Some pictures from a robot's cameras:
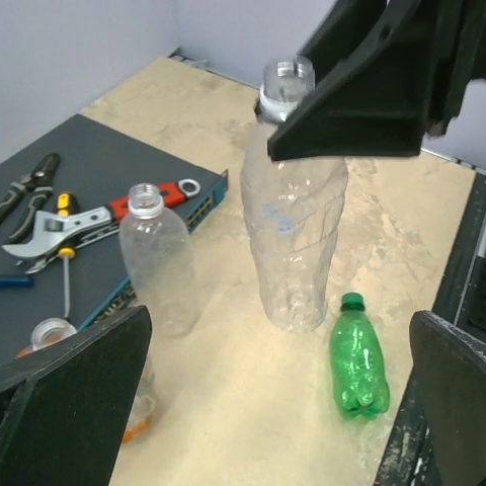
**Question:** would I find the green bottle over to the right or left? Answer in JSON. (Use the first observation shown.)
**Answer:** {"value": "right"}

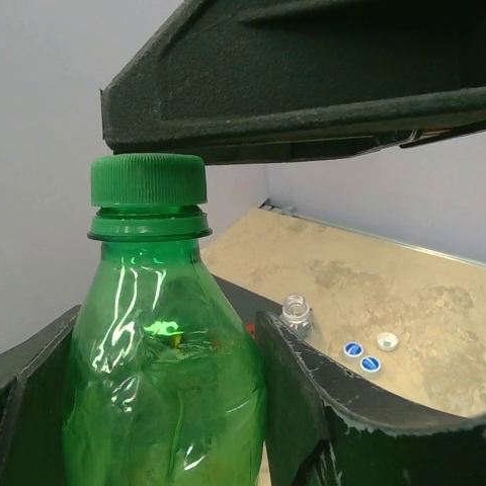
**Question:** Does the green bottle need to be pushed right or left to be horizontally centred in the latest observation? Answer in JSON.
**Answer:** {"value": "right"}

